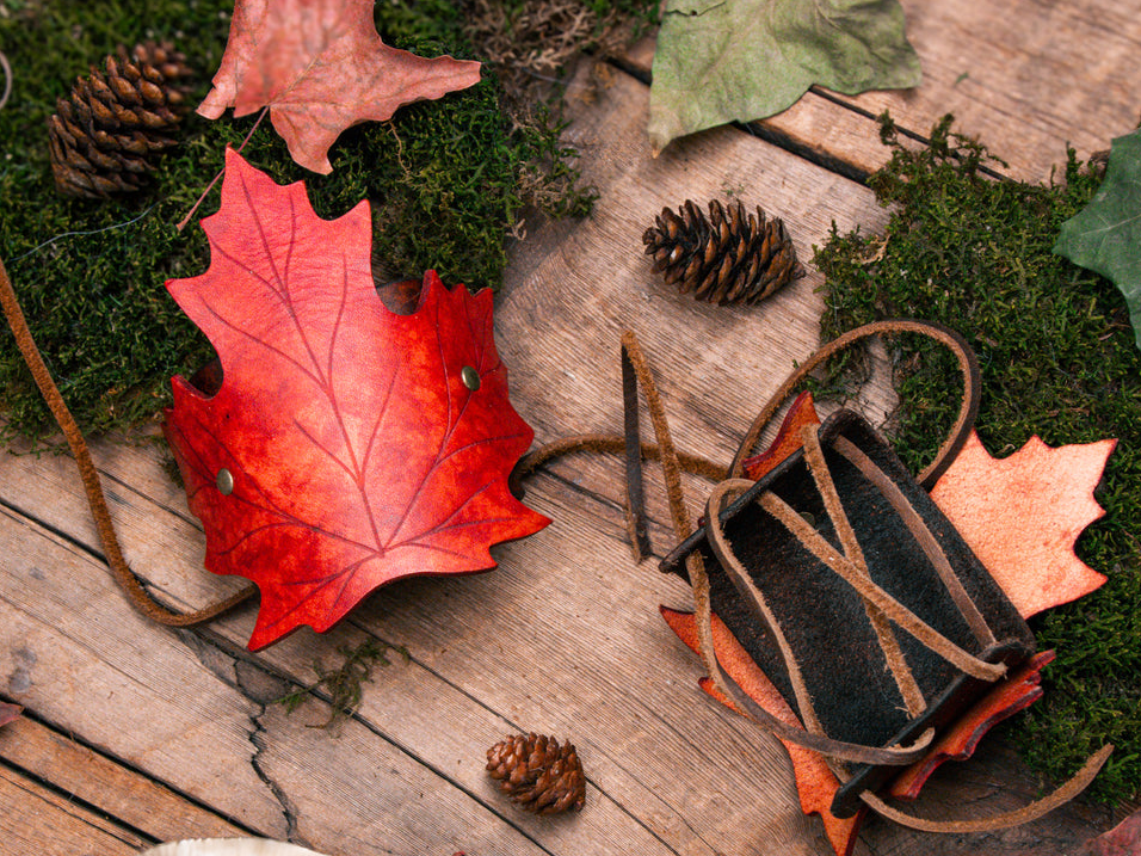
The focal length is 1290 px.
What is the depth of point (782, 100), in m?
0.433
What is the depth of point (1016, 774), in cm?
40.7
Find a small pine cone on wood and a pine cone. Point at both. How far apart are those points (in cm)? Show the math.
Small pine cone on wood: pixel (722, 251), depth ~ 41.6 cm
Pine cone: pixel (117, 122), depth ~ 41.8 cm
Offset in the image plane ~ 20.1 cm
Depth offset = 41.8 - 41.6 = 0.2 cm
Straight-line distance = sqrt(offset in the image plane**2 + depth offset**2) = sqrt(20.1**2 + 0.2**2) = 20.1 cm
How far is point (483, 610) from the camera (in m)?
0.425
